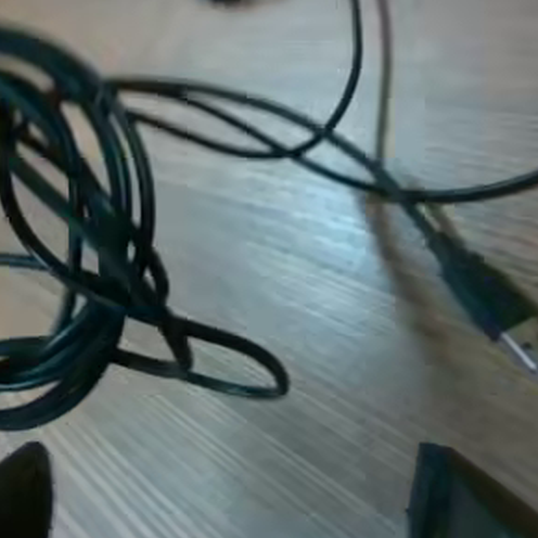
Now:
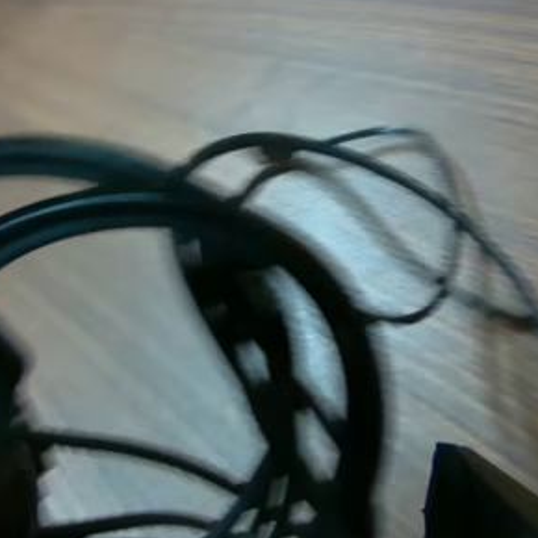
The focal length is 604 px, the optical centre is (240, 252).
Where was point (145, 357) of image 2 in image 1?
hidden
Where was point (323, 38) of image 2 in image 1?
out of view
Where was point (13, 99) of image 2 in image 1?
out of view
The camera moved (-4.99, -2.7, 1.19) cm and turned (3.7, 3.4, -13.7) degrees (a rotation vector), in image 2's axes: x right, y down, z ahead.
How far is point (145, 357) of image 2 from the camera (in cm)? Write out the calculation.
Same point in image 1: hidden, so can't triangulate
Estimated depth ~ 29.1 cm
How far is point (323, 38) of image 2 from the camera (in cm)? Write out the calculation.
Same point in image 1: out of view, so can't triangulate
Estimated depth ~ 32.6 cm
